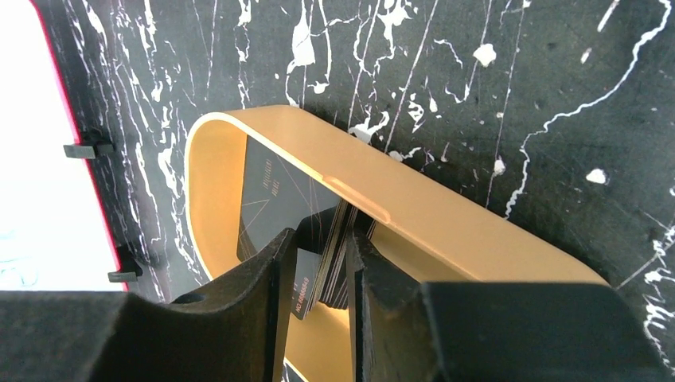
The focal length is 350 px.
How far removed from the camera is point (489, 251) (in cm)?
9.9

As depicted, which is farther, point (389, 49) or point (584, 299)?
point (389, 49)

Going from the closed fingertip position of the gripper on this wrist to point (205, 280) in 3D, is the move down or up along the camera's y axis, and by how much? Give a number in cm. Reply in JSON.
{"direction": "down", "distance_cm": 5.9}

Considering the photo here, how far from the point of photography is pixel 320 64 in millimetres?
150

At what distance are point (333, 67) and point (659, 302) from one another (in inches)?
5.31

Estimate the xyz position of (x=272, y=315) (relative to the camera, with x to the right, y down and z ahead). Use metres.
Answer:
(-0.019, 0.034, 0.098)

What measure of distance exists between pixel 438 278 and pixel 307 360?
7.3 centimetres

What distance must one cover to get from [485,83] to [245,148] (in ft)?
0.34

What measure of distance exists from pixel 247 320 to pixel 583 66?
4.21 inches

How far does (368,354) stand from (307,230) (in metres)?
0.08

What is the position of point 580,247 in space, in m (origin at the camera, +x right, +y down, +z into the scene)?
(0.075, 0.016, 0.106)

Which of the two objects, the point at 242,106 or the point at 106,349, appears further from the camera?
the point at 242,106

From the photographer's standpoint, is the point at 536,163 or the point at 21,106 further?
the point at 21,106

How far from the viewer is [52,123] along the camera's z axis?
13.11 inches

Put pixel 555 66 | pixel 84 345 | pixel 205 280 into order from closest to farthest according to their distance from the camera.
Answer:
pixel 84 345
pixel 555 66
pixel 205 280

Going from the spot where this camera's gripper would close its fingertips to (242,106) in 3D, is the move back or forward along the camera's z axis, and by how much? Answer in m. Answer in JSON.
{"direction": "forward", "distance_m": 0.045}

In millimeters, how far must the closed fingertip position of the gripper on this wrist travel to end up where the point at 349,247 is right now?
18

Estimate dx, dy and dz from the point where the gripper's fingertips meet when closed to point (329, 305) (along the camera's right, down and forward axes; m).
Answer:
(0.004, 0.038, 0.024)

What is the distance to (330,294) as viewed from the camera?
0.17 m

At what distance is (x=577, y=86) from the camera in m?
0.10

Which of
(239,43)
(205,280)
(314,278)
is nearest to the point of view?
(314,278)

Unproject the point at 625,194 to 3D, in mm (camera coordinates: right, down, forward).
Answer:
(80, 0, 95)

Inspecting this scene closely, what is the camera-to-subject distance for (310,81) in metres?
0.16

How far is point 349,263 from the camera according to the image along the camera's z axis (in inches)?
5.55

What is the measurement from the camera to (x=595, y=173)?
98 millimetres

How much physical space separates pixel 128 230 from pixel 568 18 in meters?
0.46

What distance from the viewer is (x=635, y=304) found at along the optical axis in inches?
4.00
